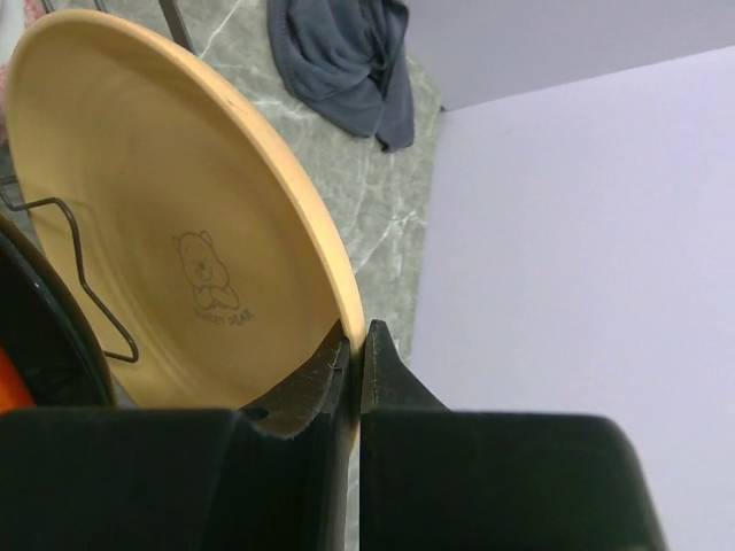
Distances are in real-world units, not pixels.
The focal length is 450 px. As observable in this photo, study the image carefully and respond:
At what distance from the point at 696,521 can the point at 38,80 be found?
599 millimetres

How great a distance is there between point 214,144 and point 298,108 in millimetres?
311

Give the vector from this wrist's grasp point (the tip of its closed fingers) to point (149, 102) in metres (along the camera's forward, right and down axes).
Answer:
(0.004, -0.072, -0.077)

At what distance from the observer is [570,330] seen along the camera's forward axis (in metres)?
0.55

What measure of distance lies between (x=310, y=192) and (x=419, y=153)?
553 mm

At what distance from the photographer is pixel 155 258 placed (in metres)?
0.20

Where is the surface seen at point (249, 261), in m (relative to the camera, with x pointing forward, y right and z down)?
(0.169, -0.047, -0.004)

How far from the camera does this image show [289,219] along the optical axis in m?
0.14

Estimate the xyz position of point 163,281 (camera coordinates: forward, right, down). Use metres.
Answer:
(0.200, -0.094, 0.004)

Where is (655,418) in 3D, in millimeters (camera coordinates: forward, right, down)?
(477, 297, 155)

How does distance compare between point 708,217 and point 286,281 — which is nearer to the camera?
point 286,281

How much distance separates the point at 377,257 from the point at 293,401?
1.549 ft

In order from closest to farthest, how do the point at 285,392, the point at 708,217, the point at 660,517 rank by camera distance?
the point at 285,392 < the point at 660,517 < the point at 708,217

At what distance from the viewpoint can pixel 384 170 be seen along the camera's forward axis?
566 millimetres

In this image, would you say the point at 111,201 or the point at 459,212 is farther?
the point at 459,212

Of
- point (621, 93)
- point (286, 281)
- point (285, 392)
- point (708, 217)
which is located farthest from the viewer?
point (621, 93)

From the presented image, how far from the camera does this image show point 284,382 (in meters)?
0.09

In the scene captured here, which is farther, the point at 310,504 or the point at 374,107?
the point at 374,107

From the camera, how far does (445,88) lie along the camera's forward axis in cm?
70.1

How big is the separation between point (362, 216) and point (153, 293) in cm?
33.8

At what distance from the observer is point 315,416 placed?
7.0 centimetres

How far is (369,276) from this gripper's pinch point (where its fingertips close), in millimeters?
385

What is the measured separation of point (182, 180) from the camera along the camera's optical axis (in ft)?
0.56

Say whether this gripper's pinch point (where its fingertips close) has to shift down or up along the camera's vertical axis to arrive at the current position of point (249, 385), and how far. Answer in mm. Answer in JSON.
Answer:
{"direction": "down", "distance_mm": 30}

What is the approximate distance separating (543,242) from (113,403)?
21.66 inches

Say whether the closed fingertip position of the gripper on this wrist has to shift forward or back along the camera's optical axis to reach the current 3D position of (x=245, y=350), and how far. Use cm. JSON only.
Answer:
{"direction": "forward", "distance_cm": 4.1}

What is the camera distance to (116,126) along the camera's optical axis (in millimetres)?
169
